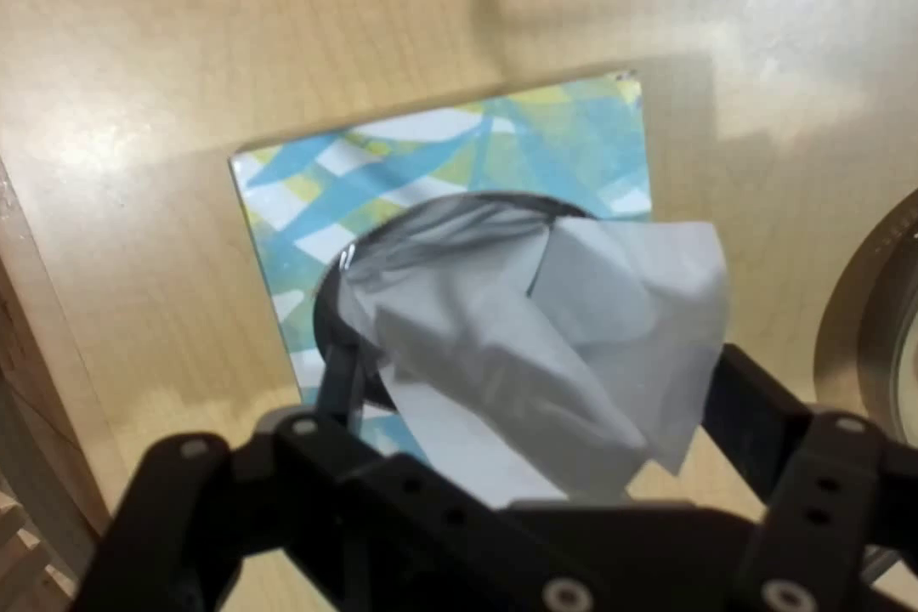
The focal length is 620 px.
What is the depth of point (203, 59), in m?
0.278
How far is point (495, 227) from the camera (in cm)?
17.4
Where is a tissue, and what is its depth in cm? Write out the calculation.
Pixel: (498, 331)
Edges: (376, 349), (721, 349)
Apparent size = 721 - 376 = 345 px
Physical size: about 8.5 cm
Depth = focal length * physical size / apparent size = 620 * 8.5 / 345 = 15.3 cm
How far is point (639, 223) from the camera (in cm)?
16.2
